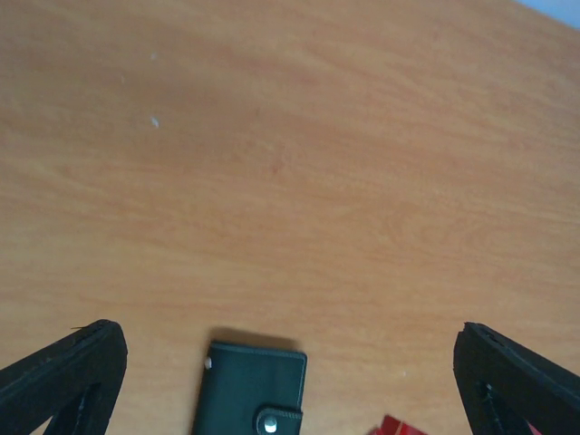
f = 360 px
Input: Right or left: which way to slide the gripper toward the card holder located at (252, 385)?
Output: left
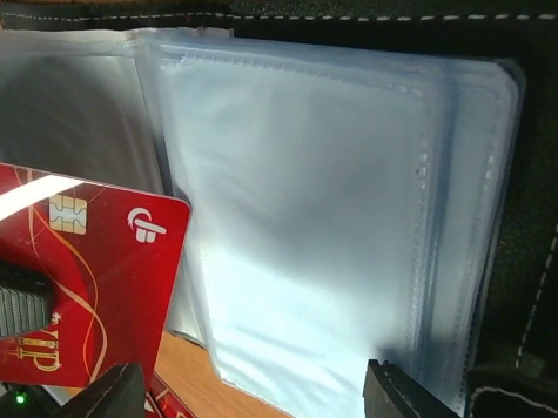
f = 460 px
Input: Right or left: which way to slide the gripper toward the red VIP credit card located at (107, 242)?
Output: left
